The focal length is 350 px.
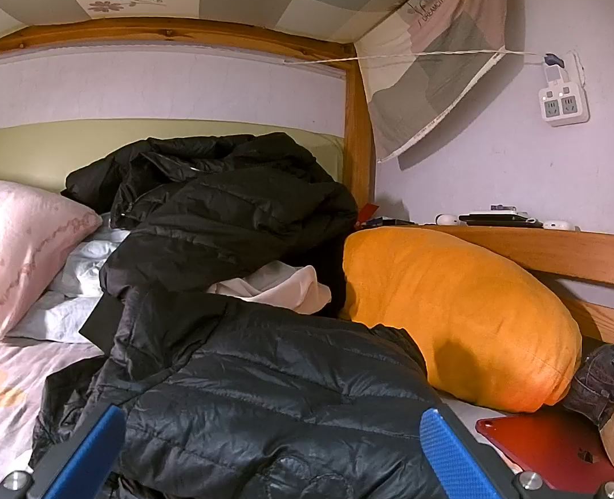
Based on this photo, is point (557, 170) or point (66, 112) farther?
point (66, 112)

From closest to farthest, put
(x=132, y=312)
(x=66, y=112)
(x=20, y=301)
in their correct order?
(x=132, y=312), (x=20, y=301), (x=66, y=112)

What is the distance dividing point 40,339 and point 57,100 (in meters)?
0.84

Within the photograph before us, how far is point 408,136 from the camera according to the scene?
0.87 meters

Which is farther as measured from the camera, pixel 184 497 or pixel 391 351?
pixel 391 351

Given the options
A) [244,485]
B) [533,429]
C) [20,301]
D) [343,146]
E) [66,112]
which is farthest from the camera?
[343,146]

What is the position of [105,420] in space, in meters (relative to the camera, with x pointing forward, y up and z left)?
(0.079, -0.047, 0.057)

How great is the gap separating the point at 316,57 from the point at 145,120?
0.63 metres

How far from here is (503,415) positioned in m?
0.36

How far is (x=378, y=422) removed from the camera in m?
0.18

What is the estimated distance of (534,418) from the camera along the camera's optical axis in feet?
1.10

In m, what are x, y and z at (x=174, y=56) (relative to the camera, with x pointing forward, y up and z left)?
(1.006, 0.674, 0.420)

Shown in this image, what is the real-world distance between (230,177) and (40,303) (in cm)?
46.5

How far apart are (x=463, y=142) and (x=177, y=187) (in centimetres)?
70.4

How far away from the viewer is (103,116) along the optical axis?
0.93 meters

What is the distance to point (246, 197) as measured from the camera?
67.6 centimetres

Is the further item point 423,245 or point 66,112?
point 66,112

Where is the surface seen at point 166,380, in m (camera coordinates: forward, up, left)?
(0.197, -0.081, 0.088)

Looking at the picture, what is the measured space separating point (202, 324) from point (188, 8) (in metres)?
1.02

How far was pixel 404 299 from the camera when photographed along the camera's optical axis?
0.53m

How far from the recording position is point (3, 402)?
27.1cm

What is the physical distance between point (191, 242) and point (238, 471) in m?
0.48

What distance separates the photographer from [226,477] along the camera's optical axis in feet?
0.47
